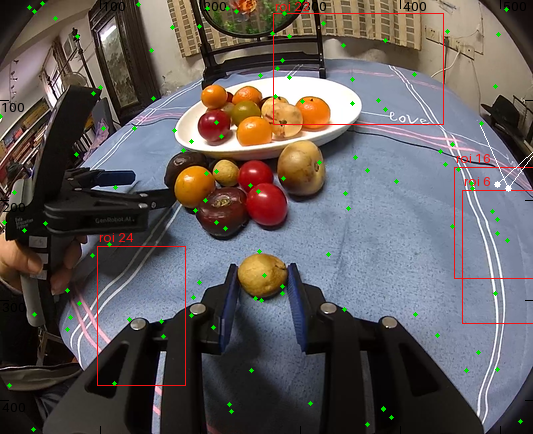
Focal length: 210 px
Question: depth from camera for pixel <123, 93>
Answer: It's 120.4 cm away.

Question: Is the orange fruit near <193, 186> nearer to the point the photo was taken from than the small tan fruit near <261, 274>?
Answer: Nope

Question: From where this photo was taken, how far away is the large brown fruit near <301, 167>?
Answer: Somewhere near 14.2 cm.

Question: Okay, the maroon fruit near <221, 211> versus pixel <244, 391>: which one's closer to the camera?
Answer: Pretty sure it's pixel <244, 391>.

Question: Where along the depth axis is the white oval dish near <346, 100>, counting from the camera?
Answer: 23.4 cm from the camera.

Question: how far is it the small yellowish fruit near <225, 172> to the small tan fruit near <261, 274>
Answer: Looks like 10.8 cm.

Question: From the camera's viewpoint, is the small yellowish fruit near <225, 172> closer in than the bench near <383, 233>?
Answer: Nope

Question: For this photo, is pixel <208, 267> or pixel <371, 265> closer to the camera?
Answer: Pretty sure it's pixel <371, 265>.

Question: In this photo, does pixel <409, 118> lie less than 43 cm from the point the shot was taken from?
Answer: Yep

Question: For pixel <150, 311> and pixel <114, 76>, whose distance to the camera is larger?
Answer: I think pixel <114, 76>.

